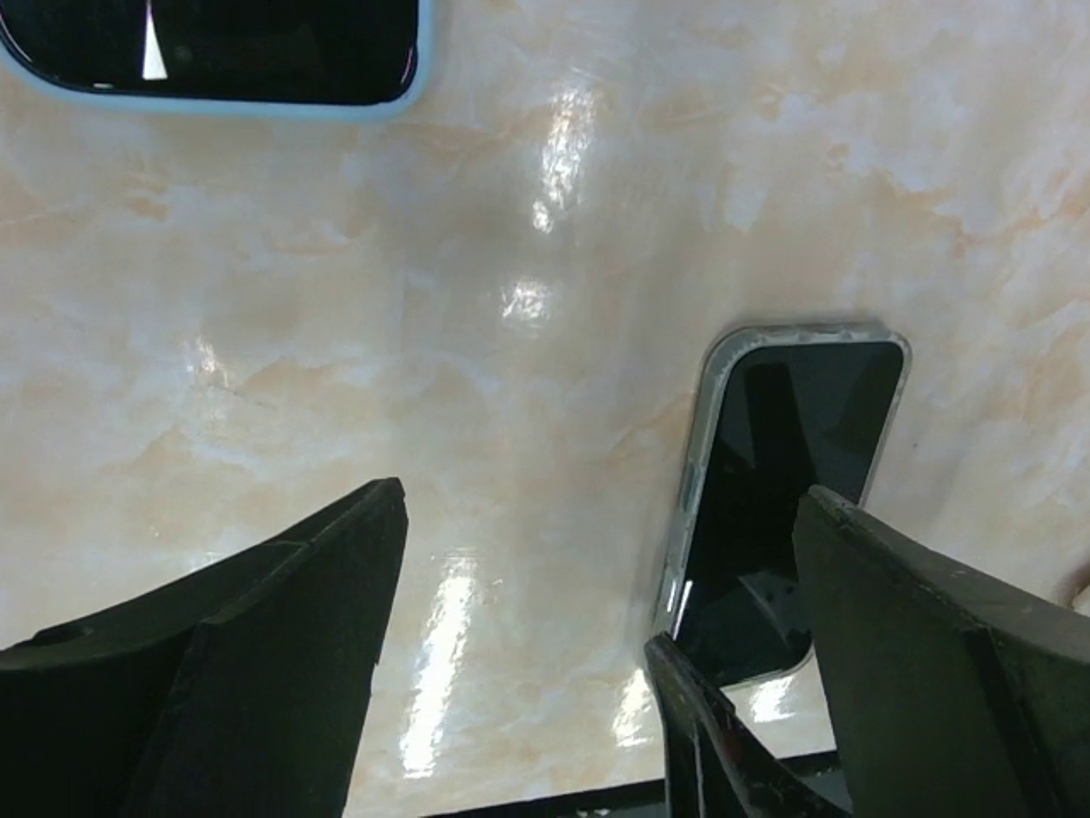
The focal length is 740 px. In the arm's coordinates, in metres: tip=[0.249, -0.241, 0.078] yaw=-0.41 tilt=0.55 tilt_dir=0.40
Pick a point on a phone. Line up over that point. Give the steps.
Phone: at (332, 55)
Where the gripper would land: (501, 378)
Gap right in the image ≈ -0.033 m
Gap up in the image ≈ 0.082 m
Image right, in the arm's axes = (cos(yaw), sin(yaw)) = (cos(-0.41), sin(-0.41)) = (0.917, -0.399)
Image up, in the arm's axes = (-sin(yaw), cos(yaw)) = (0.399, 0.917)
Move = gap right × image right + gap up × image up = -0.033 × (0.917, -0.399) + 0.082 × (0.399, 0.917) = (0.002, 0.088) m
New position = tip + move = (0.249, -0.241) + (0.002, 0.088) = (0.251, -0.153) m
Length of the move = √(0.002² + 0.088²) = 0.088 m
Lined up to begin with (within 0.02 m)? 0.088 ≥ 0.02, so no
